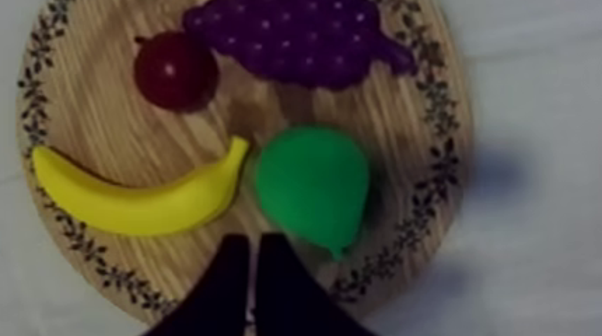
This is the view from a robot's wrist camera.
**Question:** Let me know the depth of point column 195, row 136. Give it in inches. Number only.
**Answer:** 14.8

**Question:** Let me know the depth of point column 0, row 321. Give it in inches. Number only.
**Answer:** 16.9

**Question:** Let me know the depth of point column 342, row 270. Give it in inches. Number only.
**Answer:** 14.9

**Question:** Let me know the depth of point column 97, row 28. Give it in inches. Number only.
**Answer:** 14.3

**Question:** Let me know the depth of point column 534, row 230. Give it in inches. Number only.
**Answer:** 14.3

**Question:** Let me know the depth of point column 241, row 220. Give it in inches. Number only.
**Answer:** 15.2

